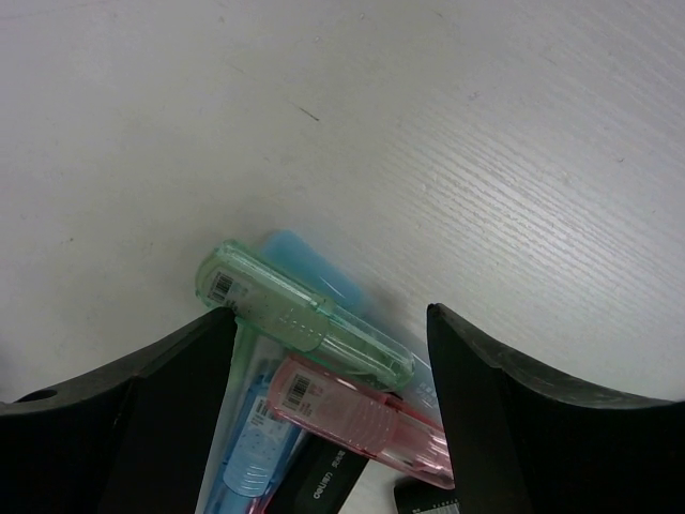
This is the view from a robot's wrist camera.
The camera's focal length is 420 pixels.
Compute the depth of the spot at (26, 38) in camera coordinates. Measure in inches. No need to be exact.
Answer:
7
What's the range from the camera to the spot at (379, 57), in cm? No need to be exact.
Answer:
17
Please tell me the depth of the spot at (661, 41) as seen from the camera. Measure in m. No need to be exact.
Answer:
0.17
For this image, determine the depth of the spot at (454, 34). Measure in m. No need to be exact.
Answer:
0.17
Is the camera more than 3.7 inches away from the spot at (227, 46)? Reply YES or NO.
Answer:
YES
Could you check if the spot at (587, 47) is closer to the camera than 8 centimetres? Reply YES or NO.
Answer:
NO
